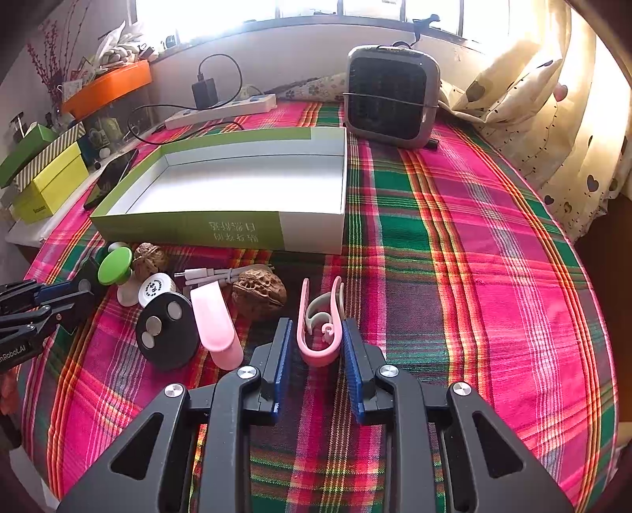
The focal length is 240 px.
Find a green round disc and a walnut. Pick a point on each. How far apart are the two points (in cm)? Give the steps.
Green round disc: at (115, 269), depth: about 12.4 cm
Walnut: at (260, 294), depth: about 12.0 cm
Difference across the image: about 10.8 cm
Depth difference = 12.4 - 12.0 = 0.4 cm
Straight-line distance = sqrt(difference across the image^2 + depth difference^2) = sqrt(10.8^2 + 0.4^2) = 10.8 cm
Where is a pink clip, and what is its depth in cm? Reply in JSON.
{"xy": [218, 335], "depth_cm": 10.4}
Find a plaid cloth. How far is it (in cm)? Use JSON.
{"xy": [455, 266], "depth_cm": 15.3}
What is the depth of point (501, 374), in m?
0.101
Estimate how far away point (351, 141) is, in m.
0.282
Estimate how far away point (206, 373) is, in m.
0.113
